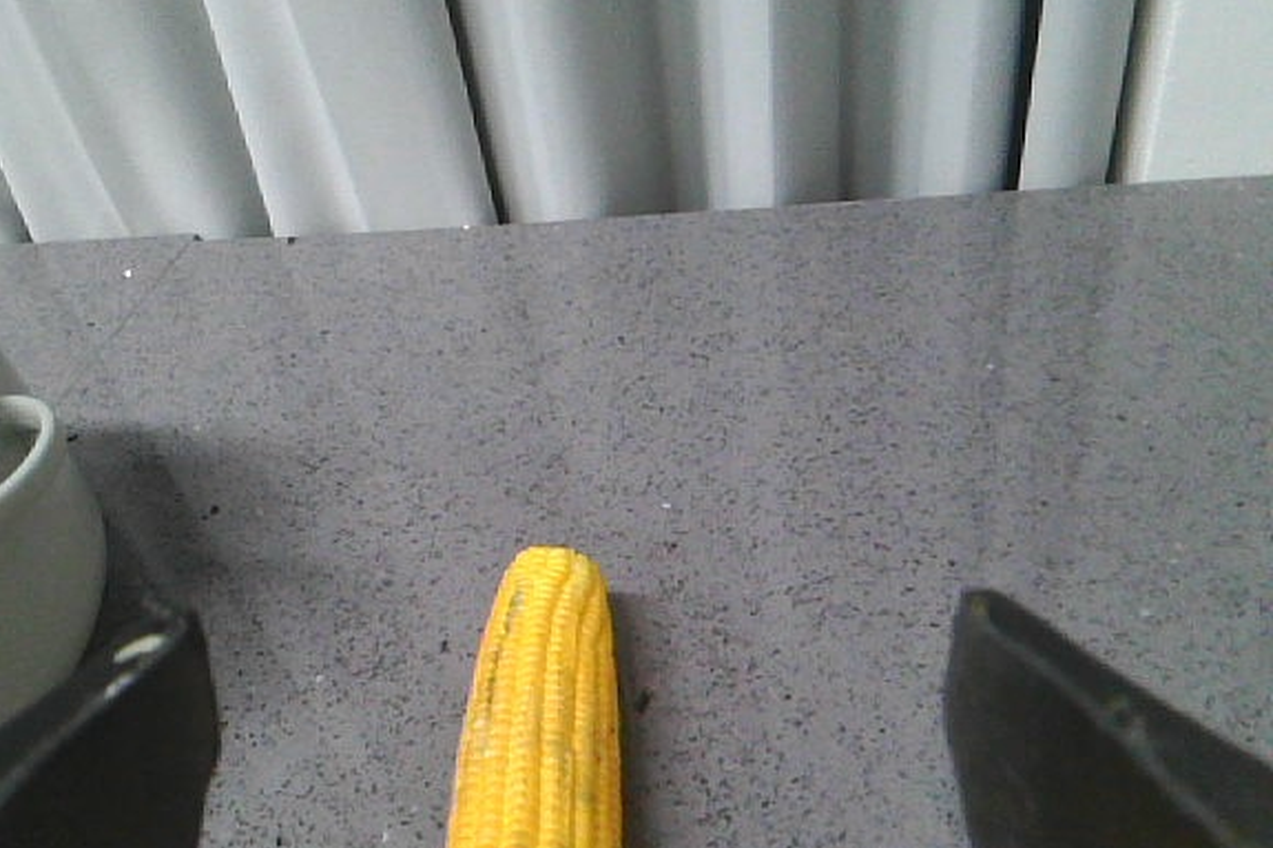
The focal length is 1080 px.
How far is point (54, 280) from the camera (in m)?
0.70
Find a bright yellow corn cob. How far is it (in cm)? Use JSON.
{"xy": [536, 811], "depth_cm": 29.7}
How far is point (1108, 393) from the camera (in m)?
0.47
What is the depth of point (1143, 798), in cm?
7.9
